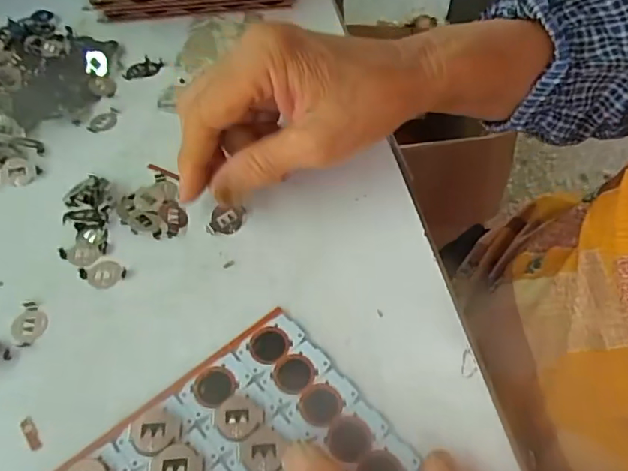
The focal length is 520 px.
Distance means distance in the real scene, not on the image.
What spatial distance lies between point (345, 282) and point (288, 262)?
0.104 ft

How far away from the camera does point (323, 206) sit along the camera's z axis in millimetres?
291

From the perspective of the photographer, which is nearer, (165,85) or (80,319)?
(80,319)

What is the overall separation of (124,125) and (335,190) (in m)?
0.146

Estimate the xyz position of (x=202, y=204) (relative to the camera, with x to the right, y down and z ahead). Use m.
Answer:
(-0.062, -0.017, 0.289)

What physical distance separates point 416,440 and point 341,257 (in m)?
0.097

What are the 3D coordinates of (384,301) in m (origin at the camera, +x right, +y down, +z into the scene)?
(0.035, 0.033, 0.255)

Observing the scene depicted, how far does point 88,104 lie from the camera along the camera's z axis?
340mm

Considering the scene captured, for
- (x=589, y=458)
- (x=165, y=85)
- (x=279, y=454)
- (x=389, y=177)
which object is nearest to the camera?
(x=279, y=454)

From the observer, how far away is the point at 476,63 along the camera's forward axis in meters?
0.276

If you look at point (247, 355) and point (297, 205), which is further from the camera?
point (297, 205)

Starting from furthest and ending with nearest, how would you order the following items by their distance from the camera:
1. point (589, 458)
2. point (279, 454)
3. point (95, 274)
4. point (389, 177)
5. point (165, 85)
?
point (165, 85)
point (389, 177)
point (95, 274)
point (589, 458)
point (279, 454)

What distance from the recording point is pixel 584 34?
0.308m

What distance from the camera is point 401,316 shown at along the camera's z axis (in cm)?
25.0

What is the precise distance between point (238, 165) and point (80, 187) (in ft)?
0.337

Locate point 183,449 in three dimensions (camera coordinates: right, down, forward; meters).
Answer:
(-0.053, 0.087, 0.210)

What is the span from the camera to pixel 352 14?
69.88 inches

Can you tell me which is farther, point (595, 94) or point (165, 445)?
point (595, 94)

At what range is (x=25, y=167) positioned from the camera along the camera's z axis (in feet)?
1.004

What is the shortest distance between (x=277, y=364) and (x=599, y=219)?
189 millimetres

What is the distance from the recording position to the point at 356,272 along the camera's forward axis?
266 mm

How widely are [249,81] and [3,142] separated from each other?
0.574 ft

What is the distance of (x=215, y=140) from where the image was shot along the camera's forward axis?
259mm
